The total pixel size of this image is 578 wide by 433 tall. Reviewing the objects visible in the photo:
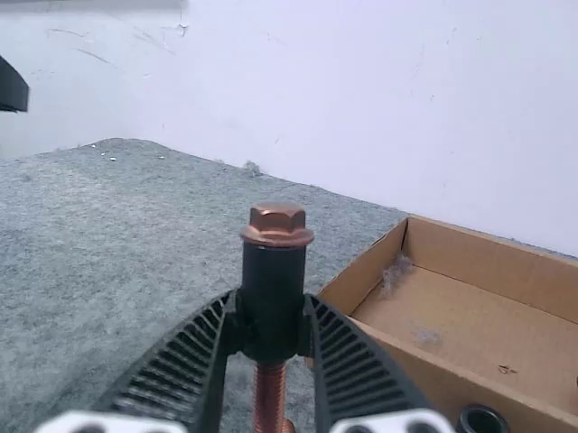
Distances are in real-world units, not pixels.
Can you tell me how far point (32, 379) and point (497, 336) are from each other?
279mm

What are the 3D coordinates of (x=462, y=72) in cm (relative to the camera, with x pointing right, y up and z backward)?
(16.2, 14.2, -40.0)

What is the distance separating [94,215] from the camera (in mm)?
398

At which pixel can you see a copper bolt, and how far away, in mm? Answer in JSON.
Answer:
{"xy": [275, 225], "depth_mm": 111}

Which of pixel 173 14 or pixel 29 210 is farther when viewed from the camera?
pixel 173 14

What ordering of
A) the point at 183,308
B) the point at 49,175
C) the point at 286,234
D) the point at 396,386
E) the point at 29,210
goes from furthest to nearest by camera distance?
1. the point at 49,175
2. the point at 29,210
3. the point at 183,308
4. the point at 286,234
5. the point at 396,386

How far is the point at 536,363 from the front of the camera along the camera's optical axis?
254 mm

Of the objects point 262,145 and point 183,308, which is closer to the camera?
point 183,308

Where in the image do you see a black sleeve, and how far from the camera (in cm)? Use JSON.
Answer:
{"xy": [272, 285], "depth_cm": 11.2}

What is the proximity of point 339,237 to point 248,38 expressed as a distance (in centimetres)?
29.1

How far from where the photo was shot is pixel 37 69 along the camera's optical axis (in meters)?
0.778

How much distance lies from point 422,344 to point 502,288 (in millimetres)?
97

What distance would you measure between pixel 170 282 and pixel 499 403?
0.737 feet

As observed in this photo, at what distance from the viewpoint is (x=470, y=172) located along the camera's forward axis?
0.425m

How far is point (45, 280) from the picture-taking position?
29.3cm

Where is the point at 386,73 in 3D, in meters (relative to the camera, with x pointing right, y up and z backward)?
(0.096, 0.155, -0.438)

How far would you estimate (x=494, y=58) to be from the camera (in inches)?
15.06

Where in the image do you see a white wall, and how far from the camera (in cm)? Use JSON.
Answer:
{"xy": [378, 90], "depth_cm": 44.8}

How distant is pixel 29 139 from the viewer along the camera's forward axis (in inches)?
34.00

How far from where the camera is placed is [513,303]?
30.9 cm
